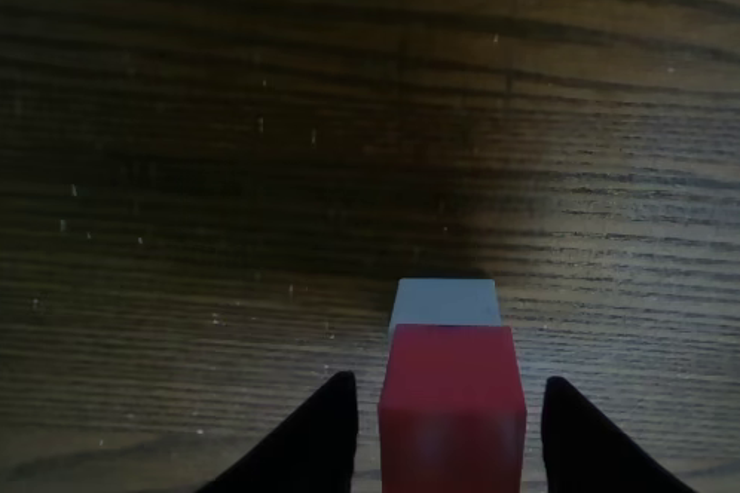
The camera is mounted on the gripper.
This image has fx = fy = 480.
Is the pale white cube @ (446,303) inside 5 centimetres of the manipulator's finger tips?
Yes.
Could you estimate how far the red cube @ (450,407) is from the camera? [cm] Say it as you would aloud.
Eight centimetres.
